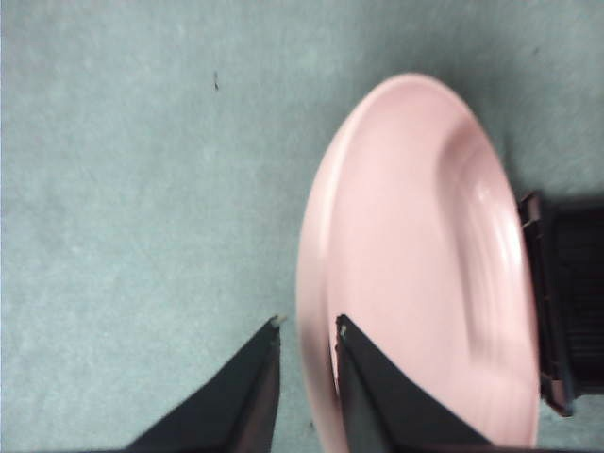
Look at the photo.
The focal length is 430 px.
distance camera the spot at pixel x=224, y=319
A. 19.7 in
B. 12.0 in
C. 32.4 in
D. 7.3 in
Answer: B.
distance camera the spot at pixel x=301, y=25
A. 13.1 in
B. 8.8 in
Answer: A.
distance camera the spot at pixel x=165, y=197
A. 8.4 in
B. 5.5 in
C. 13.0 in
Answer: C.
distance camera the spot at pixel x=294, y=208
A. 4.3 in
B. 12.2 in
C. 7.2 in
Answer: B.
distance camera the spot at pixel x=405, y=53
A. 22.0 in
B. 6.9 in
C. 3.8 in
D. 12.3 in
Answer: D.
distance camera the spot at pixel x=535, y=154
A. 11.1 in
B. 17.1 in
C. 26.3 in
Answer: A.
